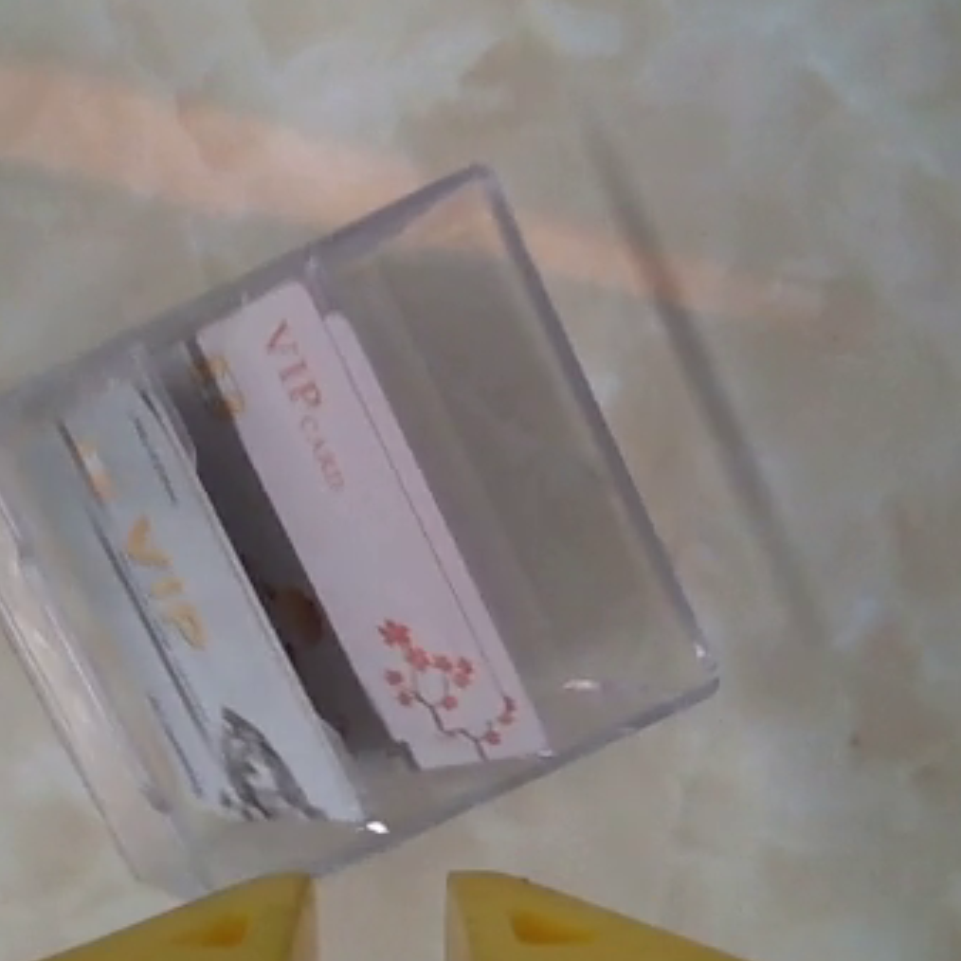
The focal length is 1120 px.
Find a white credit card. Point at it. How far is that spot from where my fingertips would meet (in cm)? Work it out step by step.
Where the fingertips would meet: pixel (386, 926), depth: about 9.3 cm
White credit card: pixel (317, 427), depth: about 19.9 cm
Ahead = object depth - fingertip depth = 19.9 - 9.3 = 10.6 cm
Right of the fingertips: about -1.2 cm
Down from the fingertips: about -4.9 cm
Total distance = sqrt(ahead^2 + right^2 + down^2) = sqrt(10.6^2 + (-1.2)^2 + (-4.9)^2) = 11.7 cm
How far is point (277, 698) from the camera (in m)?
0.202
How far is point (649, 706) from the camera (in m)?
0.266
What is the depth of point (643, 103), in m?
0.261
